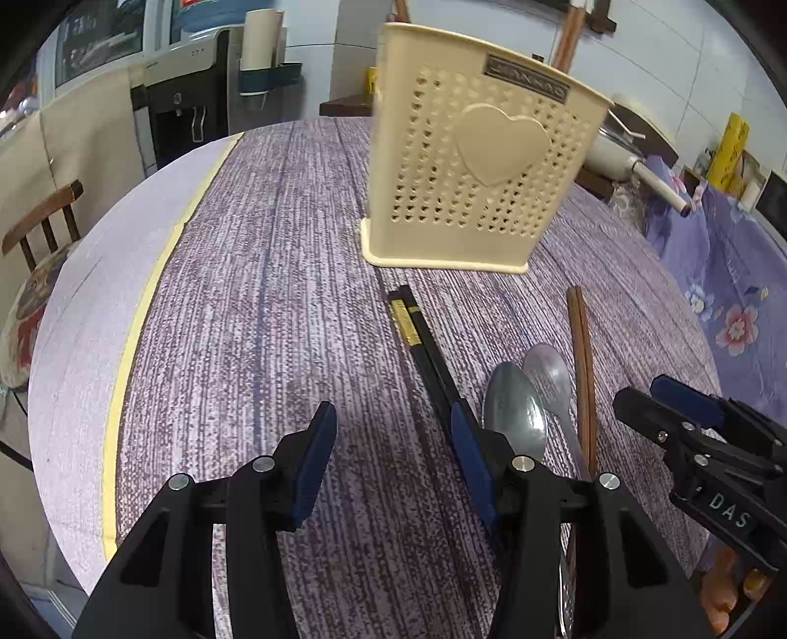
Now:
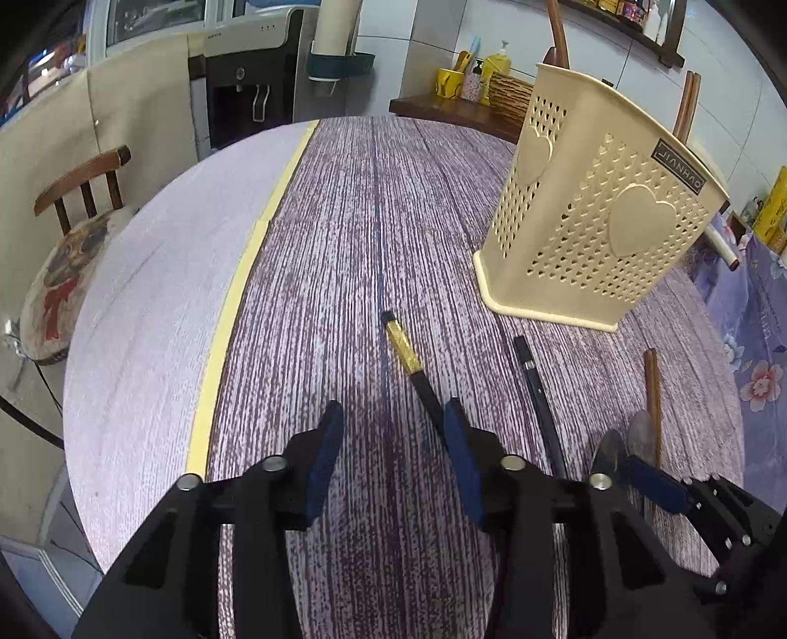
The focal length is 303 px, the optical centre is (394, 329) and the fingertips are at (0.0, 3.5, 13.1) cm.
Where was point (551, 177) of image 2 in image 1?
[382, 122]
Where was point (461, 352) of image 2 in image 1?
[333, 302]
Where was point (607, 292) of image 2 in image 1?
[495, 227]
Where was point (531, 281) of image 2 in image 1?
[401, 228]
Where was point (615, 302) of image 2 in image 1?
[509, 238]
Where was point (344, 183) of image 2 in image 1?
[253, 182]
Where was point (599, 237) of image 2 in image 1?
[456, 168]
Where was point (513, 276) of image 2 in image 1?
[382, 227]
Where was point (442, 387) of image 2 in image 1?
[311, 334]
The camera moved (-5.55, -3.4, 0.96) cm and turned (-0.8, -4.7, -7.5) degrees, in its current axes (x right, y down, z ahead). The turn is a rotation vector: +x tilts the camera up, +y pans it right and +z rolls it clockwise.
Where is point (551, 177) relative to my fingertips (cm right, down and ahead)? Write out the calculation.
In image 1: (382, 122)
Lens distortion: too large to triangulate
Estimated depth ≈ 11.4 cm
Right of the camera ≈ 7.3 cm
Down from the camera ≈ -7.1 cm
Offset = (right, down, depth) - fingertips = (7.3, -7.1, 11.4) - (0.0, 3.5, 13.1) = (7.3, -10.6, -1.7) cm
Is that point where the fingertips would close? no
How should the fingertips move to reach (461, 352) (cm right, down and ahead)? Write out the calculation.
In image 1: (333, 302)
Lens distortion: small
Without the rotation = (333, 302) rotated by (0.8, 4.7, 7.5) degrees = (363, 292)
Shift in x = 363 - 461 = -98 px
Pixels from centre = 363 - 394 = -31 px
Depth = (focal length · move right - pixels from centre · move ahead) / shift = (303 · (-5.55) - (-31) · 0.96) / (-98) = (-1681.65 - (-29.76)) / (-98) = -1651.89 / (-98) = 16.9 cm
Right of the camera = (x - centre x) · depth / focal length = (461 - 394) · 16.9 / 303 = 3.7 cm
Down from the camera = (y - centre y) · depth / focal length = (352 - 329) · 16.9 / 303 = 1.3 cm
Offset = (right, down, depth) - fingertips = (3.7, 1.3, 16.9) - (0.0, 3.5, 13.1) = (3.7, -2.2, 3.8) cm
Is that point where the fingertips would close? no
